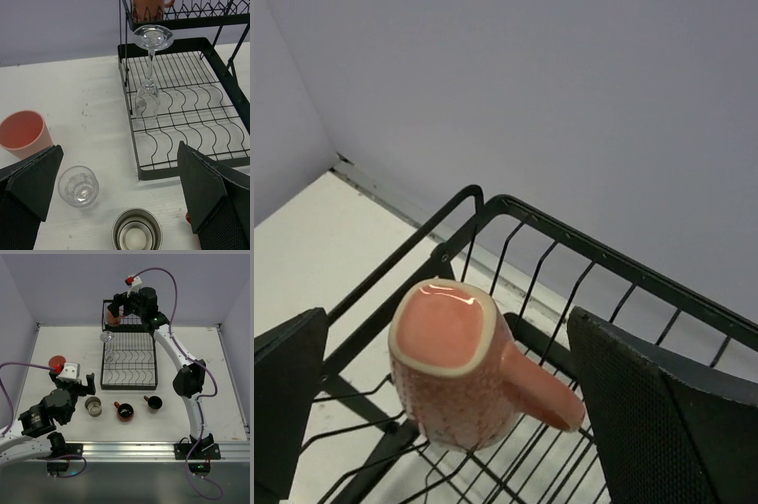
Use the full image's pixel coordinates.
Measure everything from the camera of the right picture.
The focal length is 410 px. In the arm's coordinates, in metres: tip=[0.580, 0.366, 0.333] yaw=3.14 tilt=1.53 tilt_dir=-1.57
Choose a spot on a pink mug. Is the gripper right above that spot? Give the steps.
Pink mug: at (455, 366)
Going straight down, the gripper lands at: (452, 333)
Gap right in the image ≈ 0.002 m
Gap up in the image ≈ -0.013 m
Image right, in the arm's axes = (cos(yaw), sin(yaw)) = (cos(3.14), sin(3.14)) = (-1.000, 0.002)
Image up, in the arm's axes = (-sin(yaw), cos(yaw)) = (-0.002, -1.000)
Move = gap right * image right + gap up * image up = 0.002 * (-1.000, 0.002) + (-0.013) * (-0.002, -1.000) = (-0.002, 0.013) m
Goal = tip + move = (0.580, 0.366) + (-0.002, 0.013) = (0.578, 0.379) m
Length of the move = sqrt((-0.002)^2 + 0.013^2) = 0.013 m
Lined up (within 0.02 m)? 0.013 < 0.02, so yes
